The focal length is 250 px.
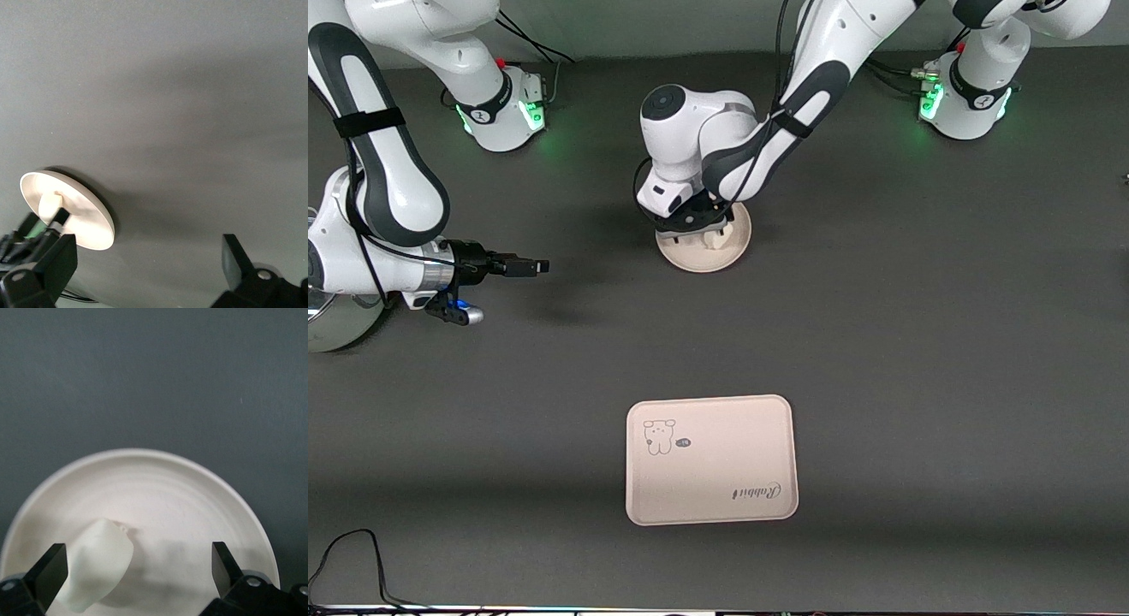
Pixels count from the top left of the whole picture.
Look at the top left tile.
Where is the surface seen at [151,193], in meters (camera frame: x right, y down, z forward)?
(-0.003, 0.056, 0.351)

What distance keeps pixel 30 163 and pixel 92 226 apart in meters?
0.16

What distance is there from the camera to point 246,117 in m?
0.23

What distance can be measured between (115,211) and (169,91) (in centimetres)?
25.2

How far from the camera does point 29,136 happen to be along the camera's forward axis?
0.39 meters

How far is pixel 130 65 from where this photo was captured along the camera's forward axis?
24.3cm

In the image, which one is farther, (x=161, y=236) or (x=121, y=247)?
(x=121, y=247)

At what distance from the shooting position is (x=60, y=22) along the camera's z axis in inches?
9.68

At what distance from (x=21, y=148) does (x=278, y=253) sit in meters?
0.42

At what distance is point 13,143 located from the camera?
421mm

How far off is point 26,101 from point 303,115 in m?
0.33

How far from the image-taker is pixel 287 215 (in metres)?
0.28

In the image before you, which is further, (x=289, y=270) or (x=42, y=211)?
(x=42, y=211)

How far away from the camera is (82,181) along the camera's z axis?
405 mm

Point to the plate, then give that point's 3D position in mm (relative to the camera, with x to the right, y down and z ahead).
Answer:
[86, 221], at (-129, 129, 474)

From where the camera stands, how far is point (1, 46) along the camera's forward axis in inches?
11.75

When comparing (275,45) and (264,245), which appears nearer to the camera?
(275,45)

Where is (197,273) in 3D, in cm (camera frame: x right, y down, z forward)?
(7.8, 21.2, 43.8)
